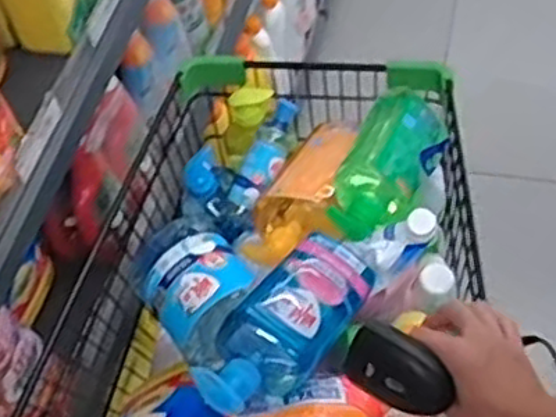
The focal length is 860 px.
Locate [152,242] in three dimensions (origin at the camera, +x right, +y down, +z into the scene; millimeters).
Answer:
(-152, 41, 1063)

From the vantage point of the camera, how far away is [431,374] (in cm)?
70.1

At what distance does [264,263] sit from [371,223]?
0.13 metres

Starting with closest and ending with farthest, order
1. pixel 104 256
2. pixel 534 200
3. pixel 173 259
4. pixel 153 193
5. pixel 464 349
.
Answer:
pixel 464 349, pixel 173 259, pixel 153 193, pixel 104 256, pixel 534 200

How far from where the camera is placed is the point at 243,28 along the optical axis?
1.74m

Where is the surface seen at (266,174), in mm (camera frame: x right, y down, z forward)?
(-15, -43, 1100)

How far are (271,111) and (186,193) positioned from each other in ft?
0.51

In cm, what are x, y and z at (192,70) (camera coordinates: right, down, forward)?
(-11.2, -18.3, 114.7)

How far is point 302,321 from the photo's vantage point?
32.71 inches

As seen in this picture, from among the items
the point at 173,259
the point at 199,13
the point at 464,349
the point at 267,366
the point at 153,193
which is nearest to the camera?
the point at 464,349

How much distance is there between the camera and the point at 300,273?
857 mm

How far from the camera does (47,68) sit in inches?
43.91

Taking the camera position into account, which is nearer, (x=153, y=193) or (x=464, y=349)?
(x=464, y=349)

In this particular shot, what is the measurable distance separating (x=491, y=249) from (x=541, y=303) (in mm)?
190

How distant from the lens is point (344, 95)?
45.54 inches

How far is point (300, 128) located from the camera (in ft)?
4.02

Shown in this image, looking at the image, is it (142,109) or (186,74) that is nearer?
(186,74)

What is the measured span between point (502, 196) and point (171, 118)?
3.696 feet

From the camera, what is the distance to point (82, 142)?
1146 millimetres

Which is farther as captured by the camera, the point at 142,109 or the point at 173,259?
the point at 142,109

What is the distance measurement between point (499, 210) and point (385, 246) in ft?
3.94

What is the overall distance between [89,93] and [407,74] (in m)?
0.41

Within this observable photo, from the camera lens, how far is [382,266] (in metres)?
0.92
